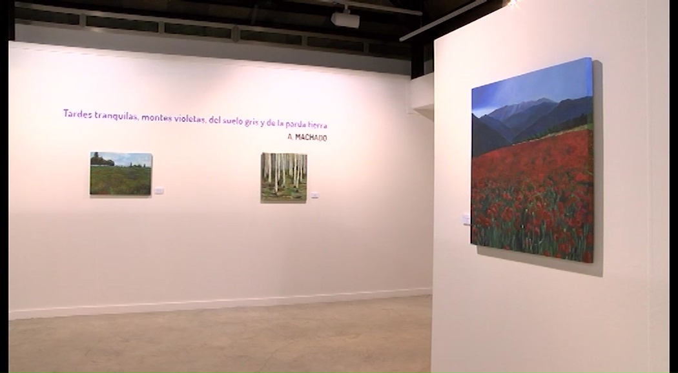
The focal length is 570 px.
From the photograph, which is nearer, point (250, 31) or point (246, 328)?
point (246, 328)

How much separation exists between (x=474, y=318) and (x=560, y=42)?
214cm

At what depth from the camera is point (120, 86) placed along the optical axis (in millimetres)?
7309

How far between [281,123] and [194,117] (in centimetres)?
120

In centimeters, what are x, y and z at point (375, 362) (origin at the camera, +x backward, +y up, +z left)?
(-539, -167, -35)

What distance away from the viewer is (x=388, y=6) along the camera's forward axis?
9.09 meters

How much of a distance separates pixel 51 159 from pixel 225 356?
3434 mm

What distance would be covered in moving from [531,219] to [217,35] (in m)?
6.56

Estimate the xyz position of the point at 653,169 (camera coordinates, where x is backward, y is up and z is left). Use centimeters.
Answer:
(-304, 9, -168)

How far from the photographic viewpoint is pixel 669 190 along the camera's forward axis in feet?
9.59

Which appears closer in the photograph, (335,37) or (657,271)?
(657,271)

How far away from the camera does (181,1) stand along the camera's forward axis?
8625mm

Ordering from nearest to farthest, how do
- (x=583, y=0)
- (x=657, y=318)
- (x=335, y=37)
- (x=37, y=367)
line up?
(x=657, y=318)
(x=583, y=0)
(x=37, y=367)
(x=335, y=37)

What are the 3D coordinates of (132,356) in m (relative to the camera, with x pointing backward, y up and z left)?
(-5.47, -1.63, 1.99)

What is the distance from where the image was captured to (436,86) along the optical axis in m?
5.00

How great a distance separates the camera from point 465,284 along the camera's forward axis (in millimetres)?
4590

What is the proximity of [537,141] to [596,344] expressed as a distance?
132 cm

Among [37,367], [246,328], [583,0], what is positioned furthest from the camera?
[246,328]

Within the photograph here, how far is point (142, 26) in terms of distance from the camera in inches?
338

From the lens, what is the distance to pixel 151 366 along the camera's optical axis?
17.0ft

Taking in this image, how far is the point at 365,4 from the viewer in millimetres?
8508

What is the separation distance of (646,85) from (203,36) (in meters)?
7.05

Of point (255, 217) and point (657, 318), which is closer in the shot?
point (657, 318)
